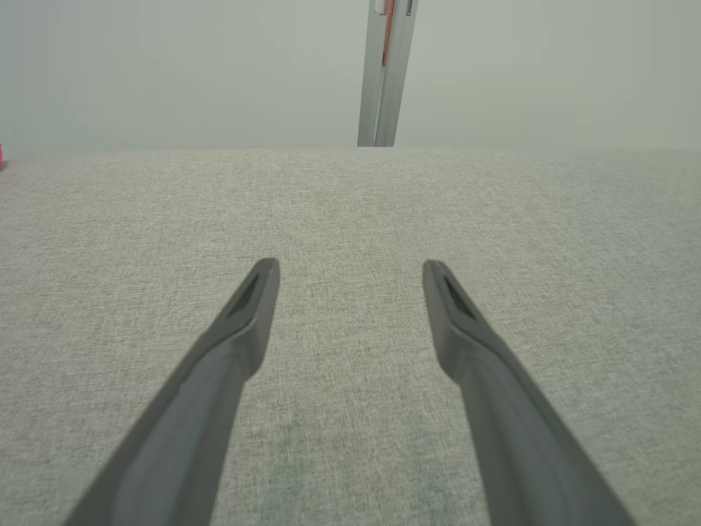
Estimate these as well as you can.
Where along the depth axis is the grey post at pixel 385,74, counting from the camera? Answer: 61.5 cm
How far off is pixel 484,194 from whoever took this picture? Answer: 29.7 cm
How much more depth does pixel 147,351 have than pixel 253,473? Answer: 3.1 cm
